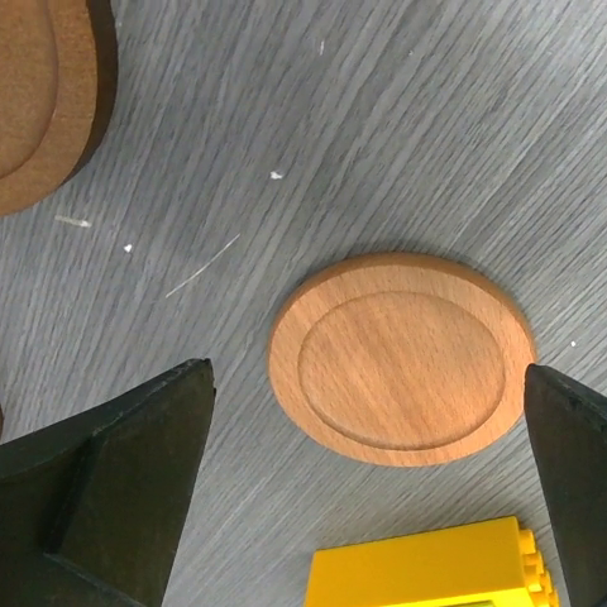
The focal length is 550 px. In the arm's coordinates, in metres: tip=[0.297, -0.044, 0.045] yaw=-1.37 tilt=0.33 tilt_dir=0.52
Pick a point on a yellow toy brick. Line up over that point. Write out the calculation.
Yellow toy brick: at (472, 565)
Where the gripper would land: (377, 318)
Error right in the image ≈ 0.040 m
Error up in the image ≈ -0.111 m
Image right, in the arm's axes = (cos(yaw), sin(yaw)) = (cos(-1.37), sin(-1.37)) = (0.199, -0.980)
Image up, in the arm's axes = (-sin(yaw), cos(yaw)) = (0.980, 0.199)
Move = error right × image right + error up × image up = 0.040 × (0.199, -0.980) + (-0.111) × (0.980, 0.199) = (-0.101, -0.061) m
Goal = tip + move = (0.297, -0.044) + (-0.101, -0.061) = (0.196, -0.105) m
Length of the move = √((-0.101)² + (-0.061)²) = 0.118 m
Lined up before the move (within 0.02 m)? 0.118 ≥ 0.02, so no
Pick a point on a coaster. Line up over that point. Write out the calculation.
Coaster: at (401, 342)
Where the gripper would land: (377, 318)
Error right in the image ≈ 0.007 m
Error up in the image ≈ -0.009 m
Image right, in the arm's axes = (cos(yaw), sin(yaw)) = (cos(-1.37), sin(-1.37)) = (0.199, -0.980)
Image up, in the arm's axes = (-sin(yaw), cos(yaw)) = (0.980, 0.199)
Move = error right × image right + error up × image up = 0.007 × (0.199, -0.980) + (-0.009) × (0.980, 0.199) = (-0.007, -0.009) m
Goal = tip + move = (0.297, -0.044) + (-0.007, -0.009) = (0.290, -0.053) m
Length of the move = √((-0.007)² + (-0.009)²) = 0.011 m
Lined up before the move (within 0.02 m)? 0.011 < 0.02, so yes
